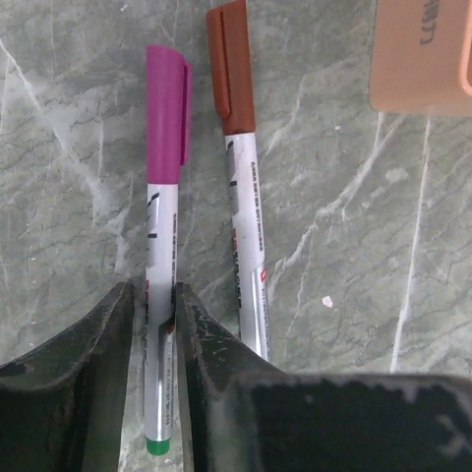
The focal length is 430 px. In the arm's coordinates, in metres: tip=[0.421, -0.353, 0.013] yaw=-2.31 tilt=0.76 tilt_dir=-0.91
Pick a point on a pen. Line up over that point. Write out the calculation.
Pen: at (221, 22)
Where the gripper would land: (154, 284)
Offset right in the image ≈ 0.019 m
Offset up in the image ≈ 0.086 m
Image right, in the arm's axes = (cos(yaw), sin(yaw)) = (cos(-2.31), sin(-2.31)) = (-0.674, -0.739)
Image up, in the arm's axes = (-sin(yaw), cos(yaw)) = (0.739, -0.674)
Move = offset right · image right + offset up · image up = 0.019 · (-0.674, -0.739) + 0.086 · (0.739, -0.674) = (0.051, -0.072) m
Target = tip + move = (0.421, -0.353) + (0.051, -0.072) = (0.472, -0.425) m
Distance to move = √(0.051² + (-0.072)²) = 0.088 m
Lined up before the move (within 0.02 m)? 0.088 ≥ 0.02, so no
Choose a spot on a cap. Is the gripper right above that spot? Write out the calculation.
Cap: at (169, 68)
Where the gripper would land: (154, 284)
Offset right in the image ≈ 0.003 m
Offset up in the image ≈ 0.071 m
Image right, in the arm's axes = (cos(yaw), sin(yaw)) = (cos(-2.31), sin(-2.31)) = (-0.674, -0.739)
Image up, in the arm's axes = (-sin(yaw), cos(yaw)) = (0.739, -0.674)
Move = offset right · image right + offset up · image up = 0.003 · (-0.674, -0.739) + 0.071 · (0.739, -0.674) = (0.050, -0.050) m
Target = tip + move = (0.421, -0.353) + (0.050, -0.050) = (0.471, -0.403) m
Distance to move = √(0.050² + (-0.050)²) = 0.071 m
Lined up (within 0.02 m)? 0.071 ≥ 0.02, so no
